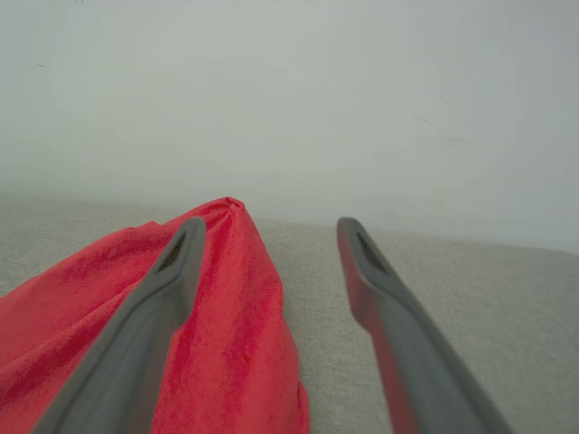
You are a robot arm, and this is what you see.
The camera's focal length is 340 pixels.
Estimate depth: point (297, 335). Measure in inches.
I'd estimate 10.4 inches.
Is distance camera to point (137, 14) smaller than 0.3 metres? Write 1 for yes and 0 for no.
0
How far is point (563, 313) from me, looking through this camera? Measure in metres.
Point (563, 313) sits about 0.307 metres away.
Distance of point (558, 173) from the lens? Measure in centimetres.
46.4 centimetres from the camera.
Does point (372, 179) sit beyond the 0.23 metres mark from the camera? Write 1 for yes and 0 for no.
1
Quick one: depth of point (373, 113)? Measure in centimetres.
About 46.1 centimetres from the camera.
